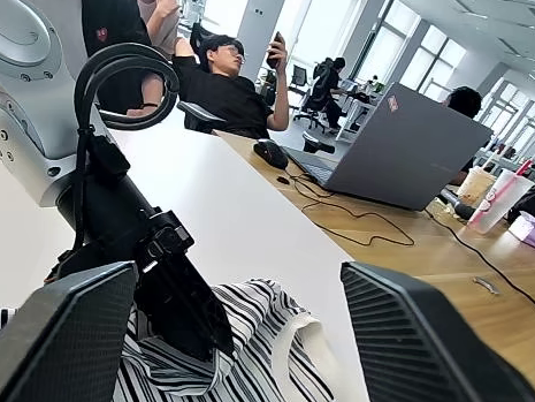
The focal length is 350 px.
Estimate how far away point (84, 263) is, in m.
0.192
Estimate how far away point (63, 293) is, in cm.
7.2
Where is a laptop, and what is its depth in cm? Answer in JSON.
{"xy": [411, 148], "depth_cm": 75.6}
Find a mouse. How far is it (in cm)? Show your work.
Position in the image: (267, 149)
Opposite edges: (257, 141), (287, 166)
Apparent span = √((287 - 257)² + (166 - 141)²) = 39 px
Actual span ≈ 9.3 cm
Distance = focal length × actual span / apparent span = 350 × 9.3 / 39 = 83.5 cm
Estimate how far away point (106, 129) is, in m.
0.221
